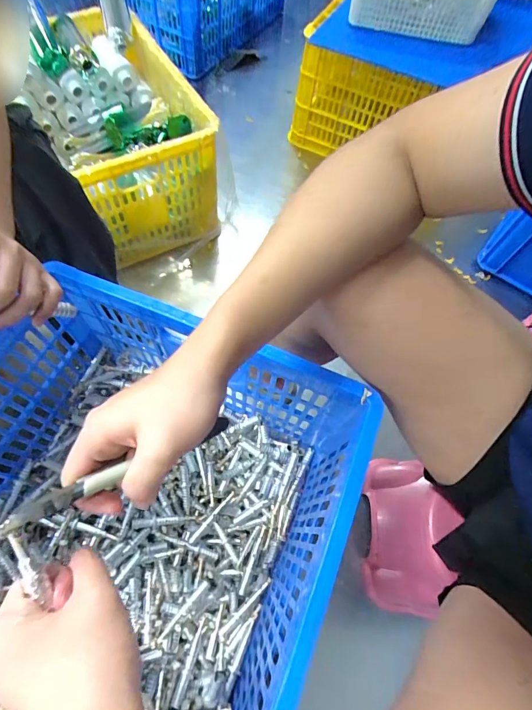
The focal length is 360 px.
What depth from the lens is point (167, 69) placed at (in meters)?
0.78

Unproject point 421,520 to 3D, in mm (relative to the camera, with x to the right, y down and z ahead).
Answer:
(244, 264, 592)

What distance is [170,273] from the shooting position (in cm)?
94.7

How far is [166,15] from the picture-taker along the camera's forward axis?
100.9 cm

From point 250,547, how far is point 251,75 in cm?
149.1

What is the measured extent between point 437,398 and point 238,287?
0.25 meters

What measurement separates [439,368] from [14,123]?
561 millimetres

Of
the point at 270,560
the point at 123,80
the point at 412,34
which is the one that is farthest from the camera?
the point at 123,80

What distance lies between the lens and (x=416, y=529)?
0.60 m

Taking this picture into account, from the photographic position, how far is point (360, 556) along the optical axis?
0.71 metres

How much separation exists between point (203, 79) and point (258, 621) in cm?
151.8

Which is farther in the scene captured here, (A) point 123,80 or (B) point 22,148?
(A) point 123,80

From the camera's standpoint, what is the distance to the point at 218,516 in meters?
0.63

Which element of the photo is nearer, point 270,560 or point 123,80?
point 270,560

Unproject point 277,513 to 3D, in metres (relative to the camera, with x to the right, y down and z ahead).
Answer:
(0.017, 0.270, 0.613)

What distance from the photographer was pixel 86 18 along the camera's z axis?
32.87 inches

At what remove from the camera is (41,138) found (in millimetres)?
459

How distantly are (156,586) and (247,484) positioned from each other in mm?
216

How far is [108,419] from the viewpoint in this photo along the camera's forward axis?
0.758 feet

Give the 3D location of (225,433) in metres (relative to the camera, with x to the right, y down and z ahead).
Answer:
(-0.075, 0.141, 0.638)

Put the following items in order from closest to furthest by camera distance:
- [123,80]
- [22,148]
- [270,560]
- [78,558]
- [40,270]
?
[78,558]
[40,270]
[22,148]
[270,560]
[123,80]

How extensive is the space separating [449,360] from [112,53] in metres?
1.03

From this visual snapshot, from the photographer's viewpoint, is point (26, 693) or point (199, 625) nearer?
point (26, 693)
